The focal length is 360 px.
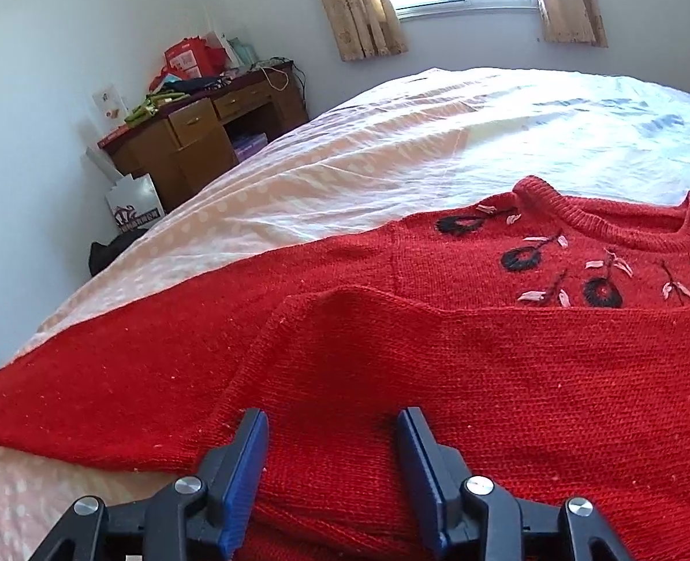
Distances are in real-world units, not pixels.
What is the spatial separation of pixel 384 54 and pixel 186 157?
3.982 feet

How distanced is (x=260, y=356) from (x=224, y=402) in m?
0.026

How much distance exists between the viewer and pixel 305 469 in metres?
0.111

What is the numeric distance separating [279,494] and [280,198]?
0.807ft

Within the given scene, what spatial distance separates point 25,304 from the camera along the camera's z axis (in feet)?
3.864

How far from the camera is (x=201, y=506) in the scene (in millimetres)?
66

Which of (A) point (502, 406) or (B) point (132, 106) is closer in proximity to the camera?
(A) point (502, 406)

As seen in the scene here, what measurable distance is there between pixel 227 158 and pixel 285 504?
176.2cm

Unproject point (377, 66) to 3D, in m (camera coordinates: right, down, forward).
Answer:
(0.203, -1.294, 1.861)

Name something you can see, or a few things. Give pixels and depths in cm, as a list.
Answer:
- red knit sweater (528,366): 12.0 cm
- pink polka-dot bed sheet (303,175): 31.6 cm

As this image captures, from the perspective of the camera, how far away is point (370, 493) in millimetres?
97

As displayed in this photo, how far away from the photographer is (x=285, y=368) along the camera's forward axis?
0.147m

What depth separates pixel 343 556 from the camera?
8.8 centimetres

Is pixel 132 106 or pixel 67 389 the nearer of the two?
pixel 67 389

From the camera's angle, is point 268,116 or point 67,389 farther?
point 268,116

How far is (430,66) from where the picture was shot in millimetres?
1749

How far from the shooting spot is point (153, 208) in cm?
157.3

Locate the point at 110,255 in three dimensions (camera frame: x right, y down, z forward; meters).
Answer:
(-1.107, -0.154, 1.430)
